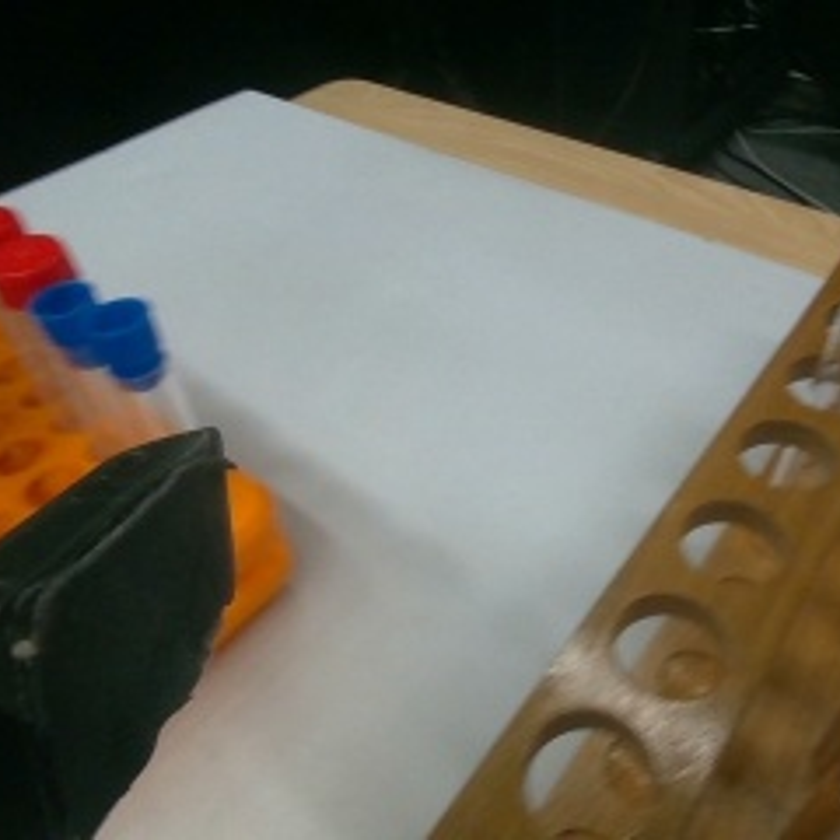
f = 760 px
What distance separates the blue cap at column 124, row 334 from the camera? Use millimeters. Answer in JSON.
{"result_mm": 178}
How long is the blue cap at column 124, row 334 in actual size? Use millimeters. Answer in JSON.
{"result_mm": 22}
How broad is the blue cap at column 124, row 334? Use millimeters. Answer in JSON.
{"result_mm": 15}
